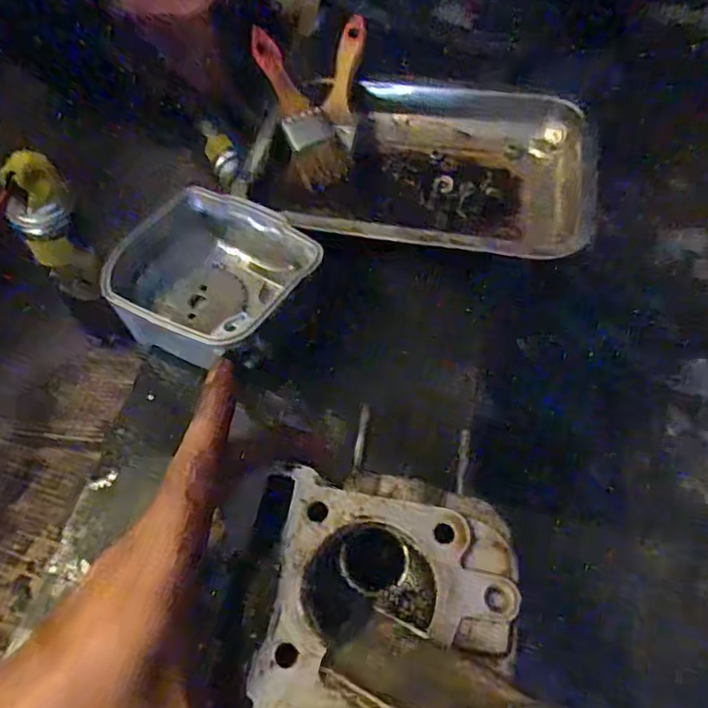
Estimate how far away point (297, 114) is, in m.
0.461
